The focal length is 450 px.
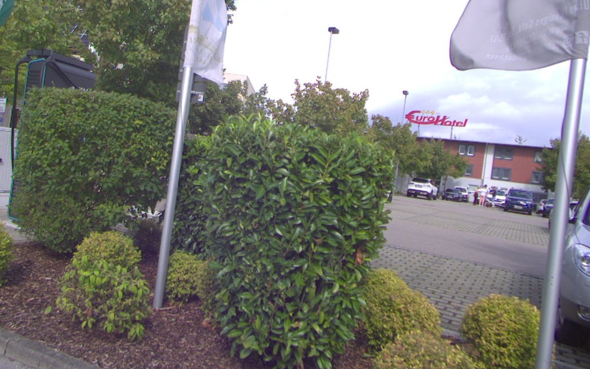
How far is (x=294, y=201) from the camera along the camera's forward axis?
8.40 feet

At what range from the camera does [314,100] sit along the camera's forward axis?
69.0 feet

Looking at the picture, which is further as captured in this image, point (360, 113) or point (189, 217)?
point (360, 113)

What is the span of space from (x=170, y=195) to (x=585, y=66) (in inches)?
128

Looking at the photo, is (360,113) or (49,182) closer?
(49,182)

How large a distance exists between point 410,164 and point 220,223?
120 ft

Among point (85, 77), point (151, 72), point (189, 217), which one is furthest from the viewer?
point (151, 72)

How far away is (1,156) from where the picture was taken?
22.5 feet

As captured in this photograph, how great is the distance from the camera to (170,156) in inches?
178

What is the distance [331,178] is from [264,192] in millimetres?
391

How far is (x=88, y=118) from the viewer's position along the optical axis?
4.13 meters

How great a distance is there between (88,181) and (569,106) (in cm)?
411

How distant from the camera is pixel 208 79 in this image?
4519 mm

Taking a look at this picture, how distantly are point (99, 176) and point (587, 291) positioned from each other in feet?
14.9

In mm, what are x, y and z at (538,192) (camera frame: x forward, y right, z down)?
(66623, 33372, 972)

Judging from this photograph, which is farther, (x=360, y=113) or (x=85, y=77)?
(x=360, y=113)

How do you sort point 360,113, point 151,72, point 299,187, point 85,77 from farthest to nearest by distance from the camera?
point 360,113 → point 151,72 → point 85,77 → point 299,187

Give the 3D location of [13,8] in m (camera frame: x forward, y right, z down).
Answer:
(5.90, -3.96, -2.38)

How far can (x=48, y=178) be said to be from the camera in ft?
14.8

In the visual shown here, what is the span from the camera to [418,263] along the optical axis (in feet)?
27.2

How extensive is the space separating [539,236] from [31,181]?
1750cm

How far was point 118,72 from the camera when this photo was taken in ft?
37.1

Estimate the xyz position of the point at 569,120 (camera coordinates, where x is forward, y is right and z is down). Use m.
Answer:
(3.17, 1.79, -0.41)
